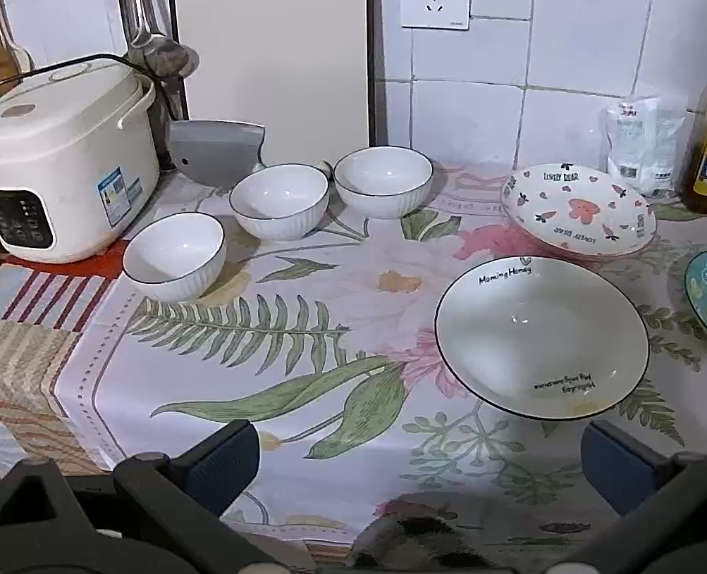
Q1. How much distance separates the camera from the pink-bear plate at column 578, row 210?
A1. 62.8 centimeters.

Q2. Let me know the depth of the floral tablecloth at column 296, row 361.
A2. 49.5 centimeters.

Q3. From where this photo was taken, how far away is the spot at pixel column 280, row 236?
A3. 59.0 centimeters.

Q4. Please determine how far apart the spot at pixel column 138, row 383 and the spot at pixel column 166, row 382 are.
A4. 3.1 centimeters.

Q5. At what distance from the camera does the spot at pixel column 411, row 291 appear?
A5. 55.1 centimeters.

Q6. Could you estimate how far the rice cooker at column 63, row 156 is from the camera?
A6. 53.0 centimeters.

